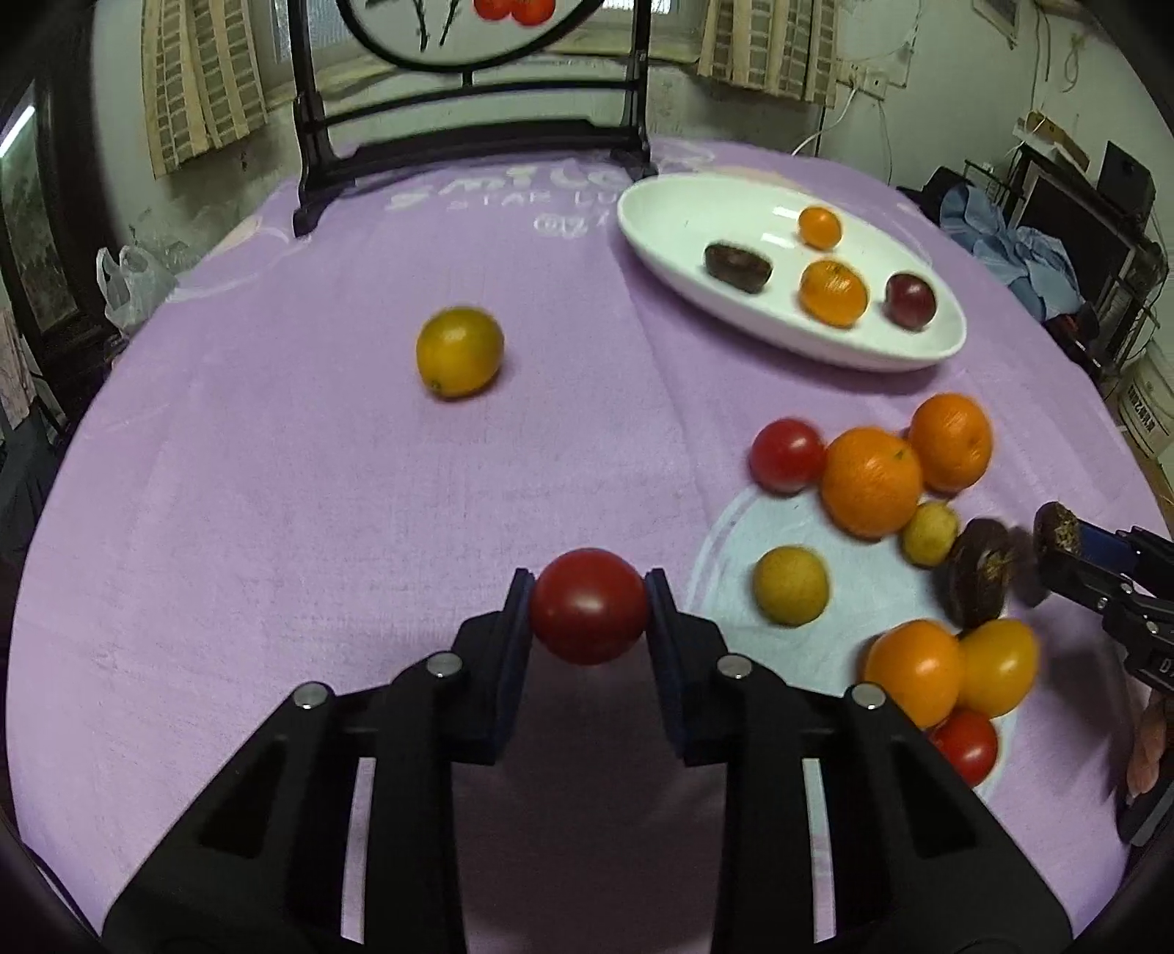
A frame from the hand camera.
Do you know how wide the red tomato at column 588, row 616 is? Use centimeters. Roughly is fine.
3 centimeters
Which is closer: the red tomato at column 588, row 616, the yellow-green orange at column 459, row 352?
the red tomato
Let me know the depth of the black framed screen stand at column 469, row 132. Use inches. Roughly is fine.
14 inches
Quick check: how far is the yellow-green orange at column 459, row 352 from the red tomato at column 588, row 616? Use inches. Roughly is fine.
5 inches
